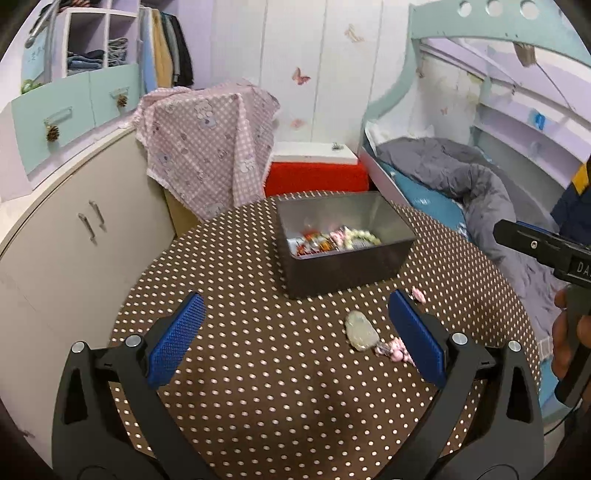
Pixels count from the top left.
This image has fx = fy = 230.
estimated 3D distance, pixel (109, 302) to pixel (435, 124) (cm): 235.2
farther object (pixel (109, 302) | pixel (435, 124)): pixel (435, 124)
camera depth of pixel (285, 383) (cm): 16.6
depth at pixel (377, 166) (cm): 136.0
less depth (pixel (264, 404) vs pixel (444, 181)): pixel (264, 404)
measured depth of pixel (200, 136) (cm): 83.3
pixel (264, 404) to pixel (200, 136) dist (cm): 94.3
